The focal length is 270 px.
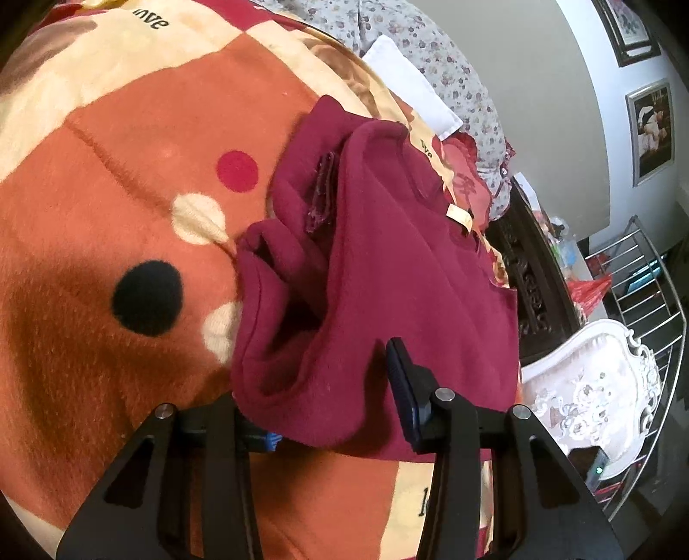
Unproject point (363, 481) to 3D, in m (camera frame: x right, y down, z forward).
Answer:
(0.012, 0.110, 0.113)

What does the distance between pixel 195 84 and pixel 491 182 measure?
3.857 ft

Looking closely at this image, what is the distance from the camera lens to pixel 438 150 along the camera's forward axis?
1.693 feet

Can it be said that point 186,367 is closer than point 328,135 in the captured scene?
Yes

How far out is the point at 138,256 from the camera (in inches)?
3.11

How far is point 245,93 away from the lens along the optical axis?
0.469 feet

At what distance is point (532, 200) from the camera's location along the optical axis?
116.4cm

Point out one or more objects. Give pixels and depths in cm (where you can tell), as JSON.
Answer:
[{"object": "shirt", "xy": [413, 275], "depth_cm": 17.5}, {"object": "blanket", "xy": [107, 194]}]

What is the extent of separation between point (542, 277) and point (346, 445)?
128.2 centimetres

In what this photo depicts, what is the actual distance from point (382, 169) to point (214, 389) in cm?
19.4

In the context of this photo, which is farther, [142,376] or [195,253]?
[195,253]

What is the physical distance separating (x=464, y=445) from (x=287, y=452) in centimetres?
7.6

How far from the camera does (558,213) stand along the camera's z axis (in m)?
1.402

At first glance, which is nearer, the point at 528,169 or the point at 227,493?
the point at 227,493

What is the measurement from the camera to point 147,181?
0.283ft

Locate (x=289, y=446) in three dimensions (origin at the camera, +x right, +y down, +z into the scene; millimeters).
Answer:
(-22, 73, 98)

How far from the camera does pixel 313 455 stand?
103mm

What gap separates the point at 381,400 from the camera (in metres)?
0.105
